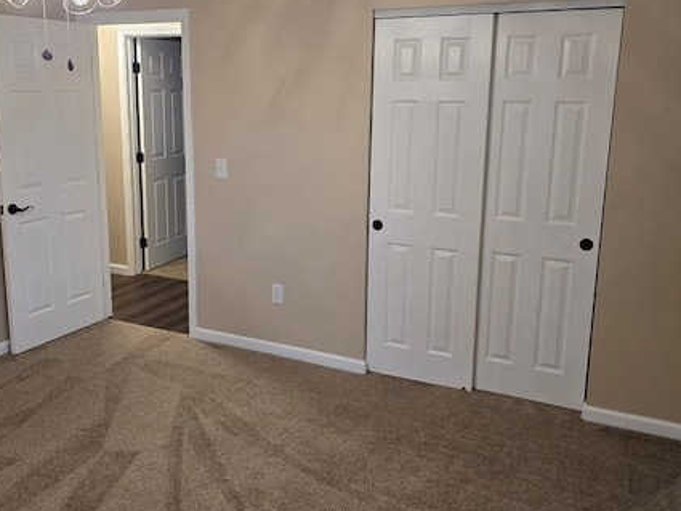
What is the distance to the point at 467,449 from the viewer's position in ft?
10.3

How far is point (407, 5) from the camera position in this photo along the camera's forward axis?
3.40 meters

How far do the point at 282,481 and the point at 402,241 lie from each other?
4.84 ft

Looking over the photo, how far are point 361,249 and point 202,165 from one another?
1.15 m

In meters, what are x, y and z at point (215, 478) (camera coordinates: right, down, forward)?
(-0.53, 0.93, 2.80)

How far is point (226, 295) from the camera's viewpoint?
13.9 feet

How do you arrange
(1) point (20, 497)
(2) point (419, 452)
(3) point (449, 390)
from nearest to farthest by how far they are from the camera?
(1) point (20, 497), (2) point (419, 452), (3) point (449, 390)

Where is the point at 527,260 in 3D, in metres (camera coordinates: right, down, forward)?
(0.94, 0.02, 3.49)

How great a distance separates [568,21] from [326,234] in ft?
5.39

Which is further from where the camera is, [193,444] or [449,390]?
[449,390]

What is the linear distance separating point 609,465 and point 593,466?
0.25 ft

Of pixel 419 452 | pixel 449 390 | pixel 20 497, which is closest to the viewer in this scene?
pixel 20 497

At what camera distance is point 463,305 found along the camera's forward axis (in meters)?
3.66

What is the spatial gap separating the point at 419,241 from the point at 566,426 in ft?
3.82

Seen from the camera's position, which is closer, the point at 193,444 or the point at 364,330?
the point at 193,444

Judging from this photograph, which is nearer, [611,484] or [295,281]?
[611,484]

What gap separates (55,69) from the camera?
13.0 ft

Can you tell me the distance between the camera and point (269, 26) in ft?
12.2

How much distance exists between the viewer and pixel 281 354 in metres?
4.12

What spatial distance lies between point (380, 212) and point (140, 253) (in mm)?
2919

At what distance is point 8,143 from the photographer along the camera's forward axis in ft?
12.2

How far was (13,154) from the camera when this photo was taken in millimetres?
3768

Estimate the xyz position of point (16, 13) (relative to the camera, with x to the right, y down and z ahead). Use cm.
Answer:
(-193, -145, 382)
